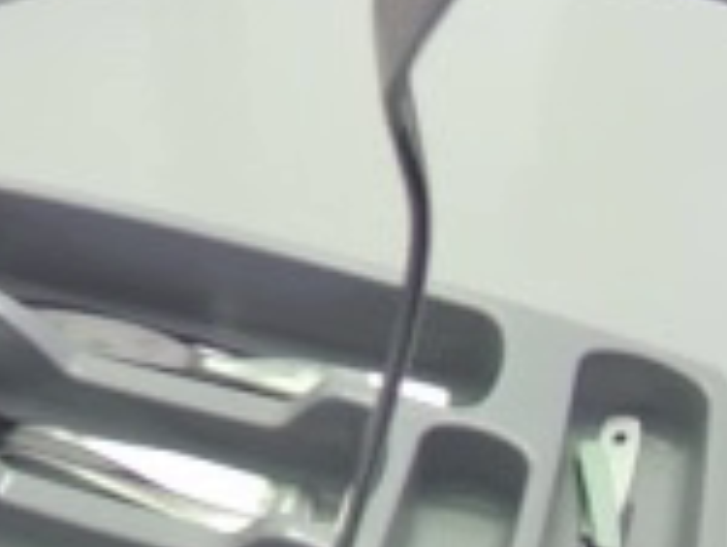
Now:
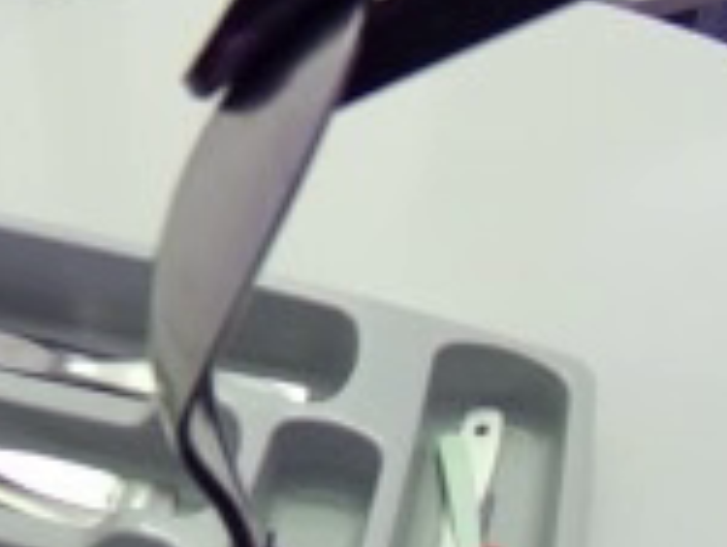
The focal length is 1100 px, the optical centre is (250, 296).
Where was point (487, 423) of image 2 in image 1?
[624, 431]
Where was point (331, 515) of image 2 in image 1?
[477, 522]
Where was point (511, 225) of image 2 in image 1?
[644, 228]
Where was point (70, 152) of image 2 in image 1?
[198, 143]
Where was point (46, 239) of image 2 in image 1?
[184, 234]
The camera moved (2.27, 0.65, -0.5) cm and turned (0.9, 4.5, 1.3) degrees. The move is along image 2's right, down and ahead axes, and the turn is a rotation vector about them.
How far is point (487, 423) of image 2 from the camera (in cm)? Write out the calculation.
In image 1: (624, 431)
Lens distortion: too large to triangulate
Estimated depth ≈ 44.3 cm
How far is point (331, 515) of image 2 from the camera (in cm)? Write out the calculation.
In image 1: (477, 522)
Lens distortion: too large to triangulate
Estimated depth ≈ 40.3 cm
